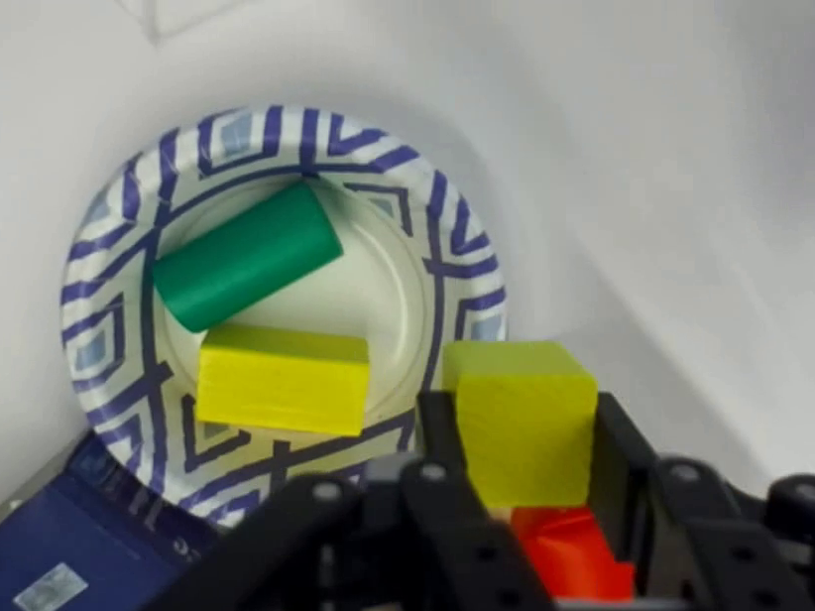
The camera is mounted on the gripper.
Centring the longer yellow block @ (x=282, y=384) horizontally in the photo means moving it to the right.
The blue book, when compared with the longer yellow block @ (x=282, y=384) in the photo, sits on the left.
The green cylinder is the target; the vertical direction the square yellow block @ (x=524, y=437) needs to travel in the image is up.
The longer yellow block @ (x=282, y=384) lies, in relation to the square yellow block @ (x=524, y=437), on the left side of it in the image.
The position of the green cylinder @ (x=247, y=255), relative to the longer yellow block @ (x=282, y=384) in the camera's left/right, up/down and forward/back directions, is 1.0 cm left, 4.5 cm up and 1.6 cm back.
